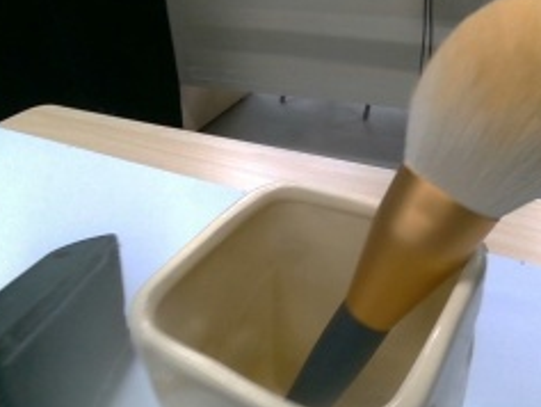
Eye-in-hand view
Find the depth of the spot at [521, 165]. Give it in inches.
Looks like 4.3 in.

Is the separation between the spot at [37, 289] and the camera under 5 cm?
No

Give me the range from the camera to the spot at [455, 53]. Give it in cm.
Roughly 11.4 cm.

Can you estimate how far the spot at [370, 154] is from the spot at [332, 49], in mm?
My estimate is 422 mm.

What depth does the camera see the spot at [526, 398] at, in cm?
Close to 20.9 cm.

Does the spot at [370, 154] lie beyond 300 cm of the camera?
No

